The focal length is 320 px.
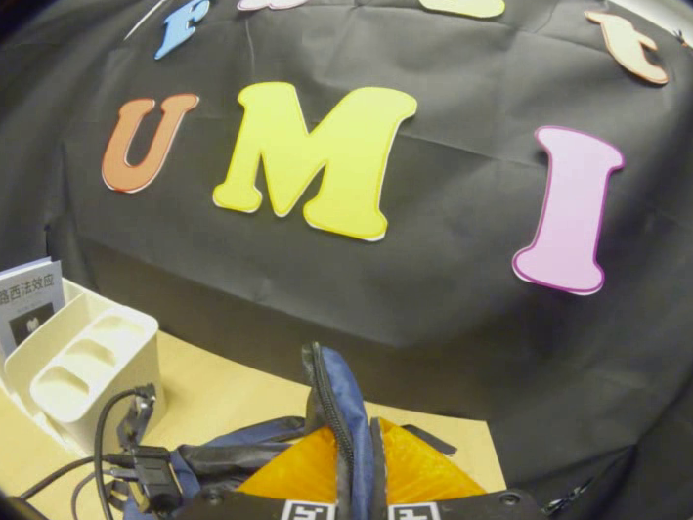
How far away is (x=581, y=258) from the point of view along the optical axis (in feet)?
1.239

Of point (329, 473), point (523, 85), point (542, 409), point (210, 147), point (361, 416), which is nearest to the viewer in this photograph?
point (329, 473)

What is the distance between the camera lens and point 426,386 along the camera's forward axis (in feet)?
1.776

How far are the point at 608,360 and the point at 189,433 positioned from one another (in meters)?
0.770

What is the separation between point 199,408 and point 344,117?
0.634 m

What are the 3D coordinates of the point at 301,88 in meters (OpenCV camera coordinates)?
(-0.085, -0.370, 0.524)

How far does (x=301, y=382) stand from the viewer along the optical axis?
0.609m

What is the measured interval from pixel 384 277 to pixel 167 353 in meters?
0.521

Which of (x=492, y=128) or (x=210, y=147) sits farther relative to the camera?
(x=210, y=147)

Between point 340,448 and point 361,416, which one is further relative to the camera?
point 361,416

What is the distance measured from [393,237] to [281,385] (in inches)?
15.77

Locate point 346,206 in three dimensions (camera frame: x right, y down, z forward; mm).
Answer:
(0, -99, 517)

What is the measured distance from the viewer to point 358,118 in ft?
1.628

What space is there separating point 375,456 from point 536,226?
17.18 inches

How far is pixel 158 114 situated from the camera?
63.3cm

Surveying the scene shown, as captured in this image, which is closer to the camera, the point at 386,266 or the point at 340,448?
the point at 340,448

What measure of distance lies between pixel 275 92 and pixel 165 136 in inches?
11.87

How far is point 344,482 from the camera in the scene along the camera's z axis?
77 mm

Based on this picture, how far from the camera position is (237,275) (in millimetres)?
583

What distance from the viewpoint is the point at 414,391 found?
55.3 cm

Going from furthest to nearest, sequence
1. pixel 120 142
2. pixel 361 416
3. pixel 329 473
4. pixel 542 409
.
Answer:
pixel 120 142, pixel 542 409, pixel 361 416, pixel 329 473

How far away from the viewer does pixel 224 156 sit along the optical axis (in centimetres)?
58.3

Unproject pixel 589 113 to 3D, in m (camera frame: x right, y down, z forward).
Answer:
(0.400, -0.303, 0.372)
